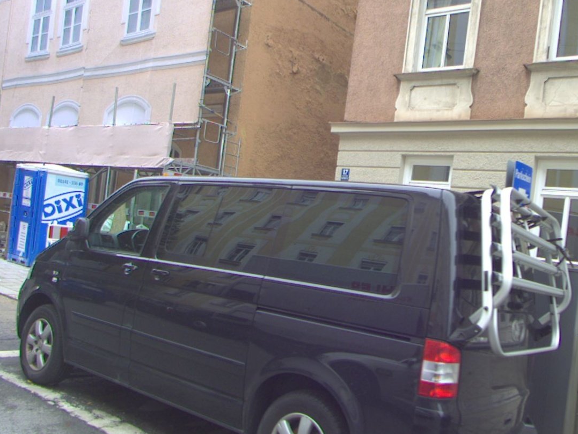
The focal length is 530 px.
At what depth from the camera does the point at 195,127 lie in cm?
1475

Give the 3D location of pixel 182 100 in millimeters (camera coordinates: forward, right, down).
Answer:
(12901, -2416, -2584)

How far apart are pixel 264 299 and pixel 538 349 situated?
7.20 ft

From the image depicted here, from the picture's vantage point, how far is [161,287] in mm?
4056

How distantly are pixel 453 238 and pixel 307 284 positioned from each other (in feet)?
2.76

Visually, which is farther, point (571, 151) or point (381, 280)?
point (571, 151)

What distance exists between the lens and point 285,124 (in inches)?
581

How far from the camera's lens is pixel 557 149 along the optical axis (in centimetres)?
840

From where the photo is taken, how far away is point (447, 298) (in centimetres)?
257

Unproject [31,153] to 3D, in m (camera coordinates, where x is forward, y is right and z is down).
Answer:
(15.91, -7.01, -1.65)

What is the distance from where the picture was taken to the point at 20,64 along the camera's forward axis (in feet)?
60.9

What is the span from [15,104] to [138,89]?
6.60 metres

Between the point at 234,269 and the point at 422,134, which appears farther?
the point at 422,134

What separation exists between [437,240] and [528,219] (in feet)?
3.27

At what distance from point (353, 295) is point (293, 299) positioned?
0.34 meters

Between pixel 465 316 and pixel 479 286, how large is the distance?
0.22 metres

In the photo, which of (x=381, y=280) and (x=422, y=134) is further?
(x=422, y=134)

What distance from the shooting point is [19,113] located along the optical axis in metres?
18.3

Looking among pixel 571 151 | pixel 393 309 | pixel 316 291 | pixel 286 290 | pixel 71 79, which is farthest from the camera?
pixel 71 79

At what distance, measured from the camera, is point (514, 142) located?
889 cm

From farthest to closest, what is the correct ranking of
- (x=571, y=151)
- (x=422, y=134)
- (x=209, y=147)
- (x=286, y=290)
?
(x=209, y=147)
(x=422, y=134)
(x=571, y=151)
(x=286, y=290)

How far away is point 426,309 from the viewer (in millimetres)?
2643

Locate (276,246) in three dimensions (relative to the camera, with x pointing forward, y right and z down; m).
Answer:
(3.43, -0.07, 0.19)
